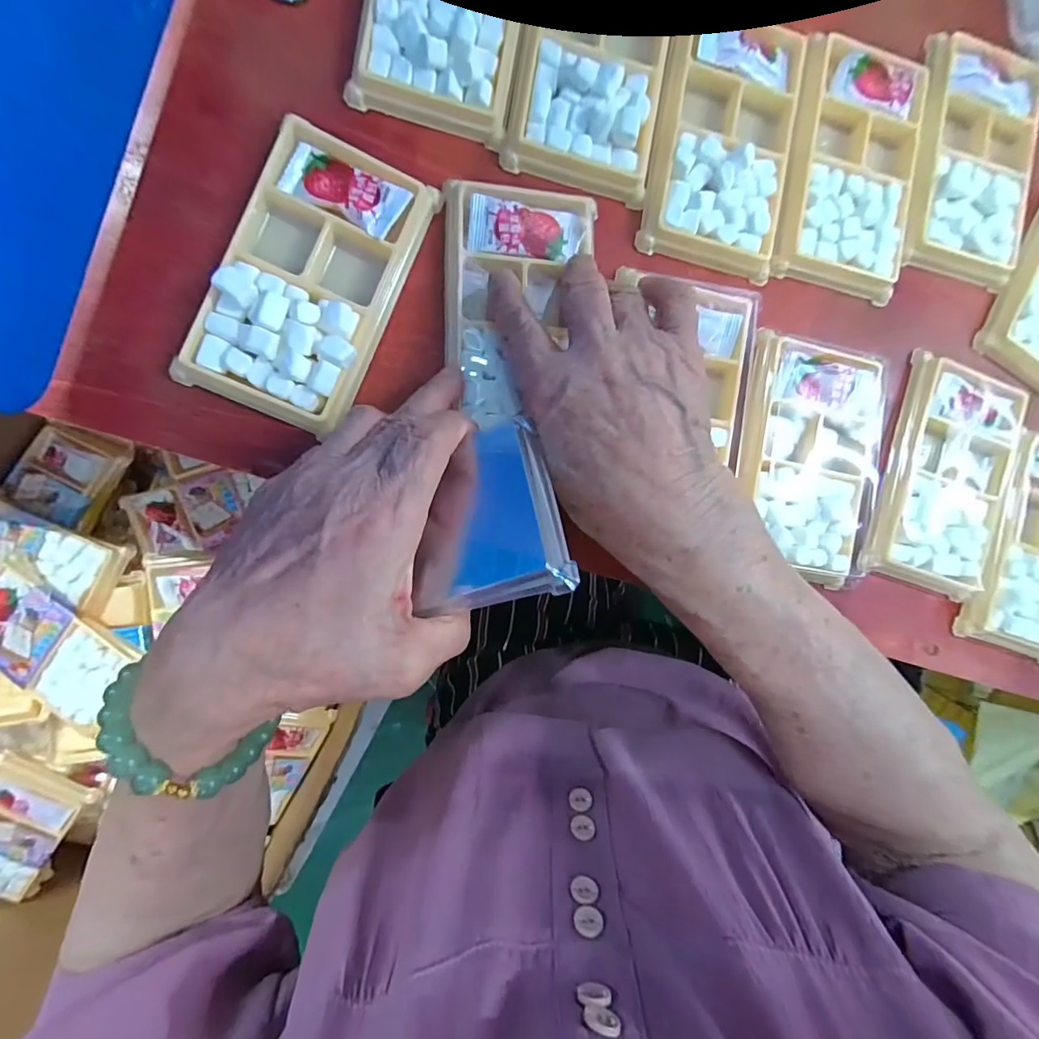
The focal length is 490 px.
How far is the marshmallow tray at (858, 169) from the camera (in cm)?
28.3
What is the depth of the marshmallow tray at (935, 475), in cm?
29.5
